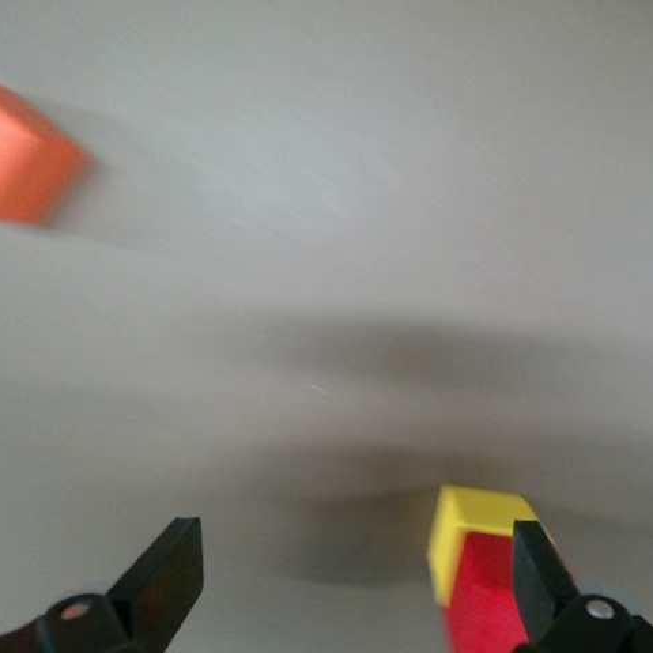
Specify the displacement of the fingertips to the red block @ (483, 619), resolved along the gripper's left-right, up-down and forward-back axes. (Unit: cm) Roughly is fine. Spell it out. Right by five centimetres, down by seven centimetres, forward by six centimetres.
